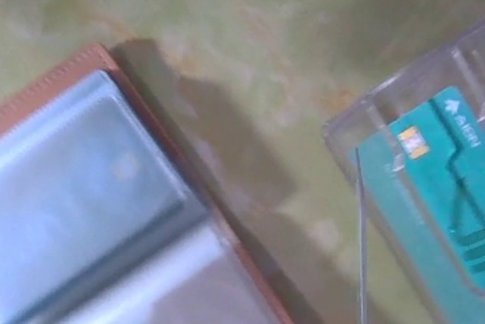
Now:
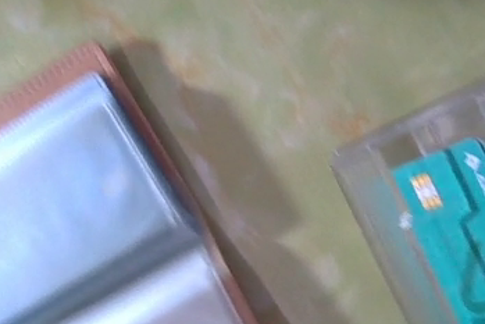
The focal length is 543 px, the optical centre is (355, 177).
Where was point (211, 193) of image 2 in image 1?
[214, 173]
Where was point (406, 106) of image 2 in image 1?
[383, 79]
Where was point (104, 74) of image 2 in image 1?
[109, 70]
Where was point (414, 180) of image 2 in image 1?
[402, 134]
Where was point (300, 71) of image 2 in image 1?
[288, 56]
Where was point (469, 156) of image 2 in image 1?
[449, 102]
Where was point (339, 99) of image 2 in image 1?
[324, 78]
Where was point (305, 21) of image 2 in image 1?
[288, 12]
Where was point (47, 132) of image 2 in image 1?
[58, 126]
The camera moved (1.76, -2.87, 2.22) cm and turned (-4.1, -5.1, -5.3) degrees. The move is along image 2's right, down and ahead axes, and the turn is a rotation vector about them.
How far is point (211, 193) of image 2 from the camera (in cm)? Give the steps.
Match in image 1: (214, 173)
Lens distortion: small
Corrected for the turn = (214, 173) rotated by (4.1, 5.1, 5.3) degrees = (267, 124)
Shift in y = 124 - 193 = -69 px
Pixels from centre = 124 - 177 = -53 px
Depth = (focal length × move down - pixels from centre × move ahead) / shift = (543 × (-2.87) - (-53) × 2.22) / (-69) = (-1558.41 - (-117.66)) / (-69) = -1440.75 / (-69) = 20.9 cm
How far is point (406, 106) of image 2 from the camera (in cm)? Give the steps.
Match in image 1: (383, 79)
Lens distortion: small
Corrected for the turn = (383, 79) rotated by (4.1, 5.1, 5.3) degrees = (444, 43)
Shift in y = 43 - 106 = -63 px
Pixels from centre = 43 - 177 = -134 px
Depth = (focal length × move down - pixels from centre × move ahead) / shift = (543 × (-2.87) - (-134) × 2.22) / (-63) = (-1558.41 - (-297.48)) / (-63) = -1260.93 / (-63) = 20.0 cm
